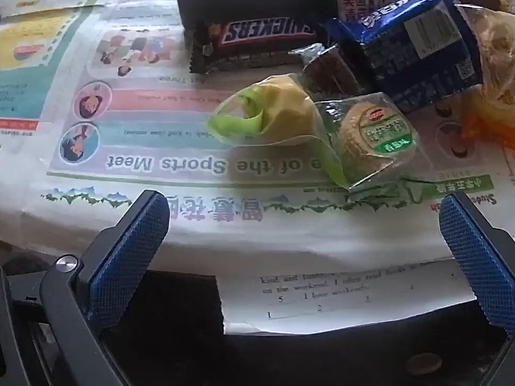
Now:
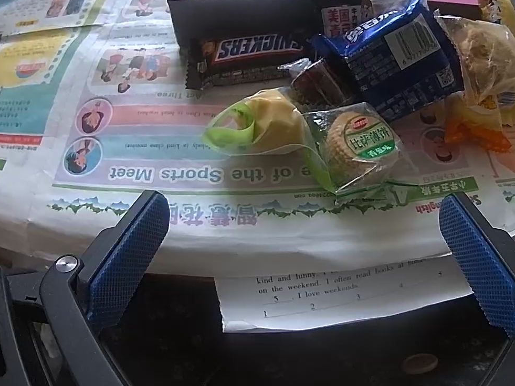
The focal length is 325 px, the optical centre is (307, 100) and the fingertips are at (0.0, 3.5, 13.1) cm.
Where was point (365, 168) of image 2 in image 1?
[380, 163]
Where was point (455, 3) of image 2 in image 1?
out of view
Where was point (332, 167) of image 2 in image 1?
[345, 161]
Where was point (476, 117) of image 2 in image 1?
[494, 112]
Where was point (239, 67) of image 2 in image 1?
[247, 51]
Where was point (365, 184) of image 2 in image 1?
[379, 180]
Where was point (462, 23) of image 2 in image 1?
[483, 13]
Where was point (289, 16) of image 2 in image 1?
out of view
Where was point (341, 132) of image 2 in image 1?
[356, 124]
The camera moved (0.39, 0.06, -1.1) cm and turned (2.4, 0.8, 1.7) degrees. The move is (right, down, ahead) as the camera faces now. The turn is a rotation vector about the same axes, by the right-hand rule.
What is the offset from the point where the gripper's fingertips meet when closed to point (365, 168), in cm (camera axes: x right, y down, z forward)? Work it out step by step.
Same point in image 1: (380, 163)
Lens distortion: too large to triangulate
Depth: about 14.3 cm
Right of the camera = (x - centre x) * depth / focal length = (365 - 307) * 14.3 / 325 = 2.6 cm
Down from the camera = (y - centre y) * depth / focal length = (168 - 100) * 14.3 / 325 = 3.0 cm
From the fingertips = (right, down, depth) - fingertips = (2.6, 3.0, 14.3) - (0.0, 3.5, 13.1) = (2.6, -0.5, 1.2) cm
Between the fingers? maybe
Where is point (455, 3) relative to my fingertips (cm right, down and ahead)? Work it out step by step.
Same point in image 1: out of view, so can't triangulate
Depth: about 22.7 cm
Right of the camera: about 11.6 cm
Down from the camera: about -7.6 cm
From the fingertips = (right, down, depth) - fingertips = (11.6, -7.6, 22.7) - (0.0, 3.5, 13.1) = (11.6, -11.1, 9.6) cm
Between the fingers? no
